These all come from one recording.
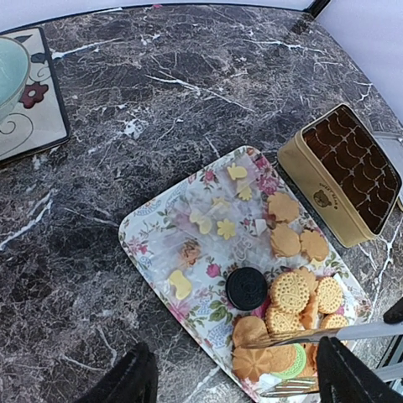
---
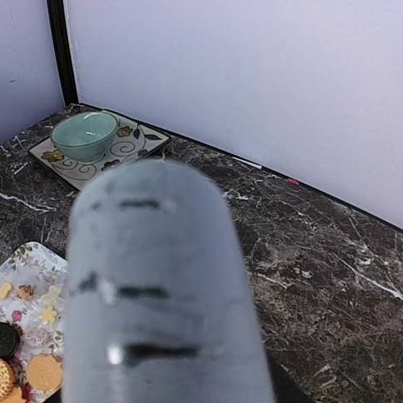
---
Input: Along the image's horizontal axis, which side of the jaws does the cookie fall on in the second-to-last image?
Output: right
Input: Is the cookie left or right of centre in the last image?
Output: left
